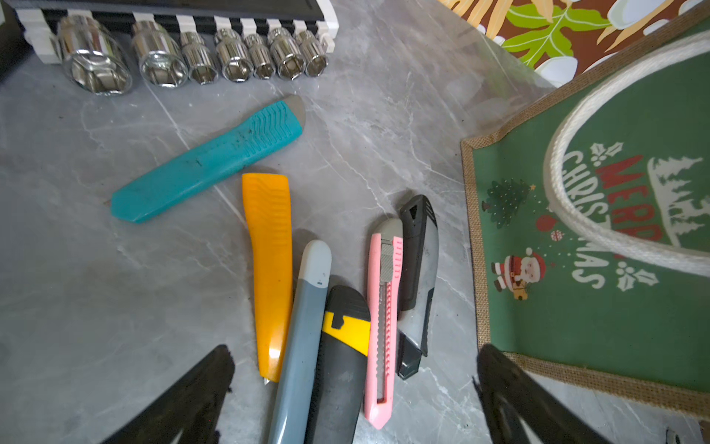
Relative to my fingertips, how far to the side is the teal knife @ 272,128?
66 mm left
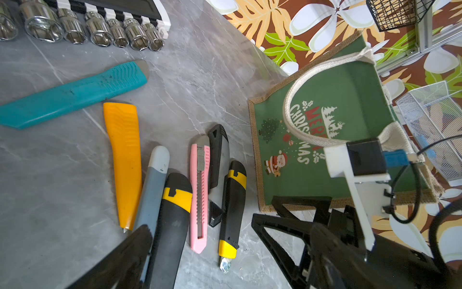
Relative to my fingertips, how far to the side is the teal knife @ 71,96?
169 mm left
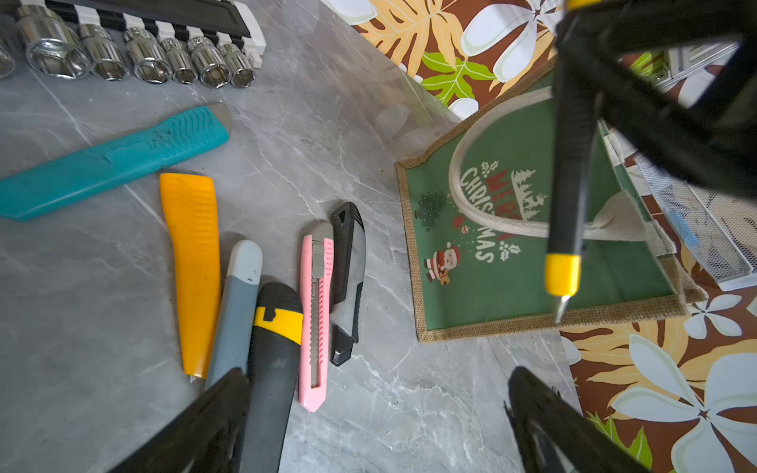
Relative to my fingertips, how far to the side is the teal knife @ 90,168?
184 mm left
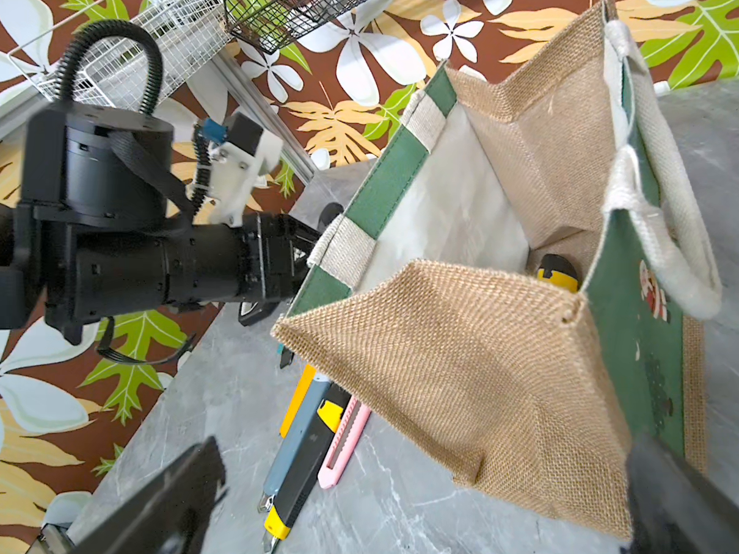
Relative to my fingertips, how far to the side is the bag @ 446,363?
17 mm right
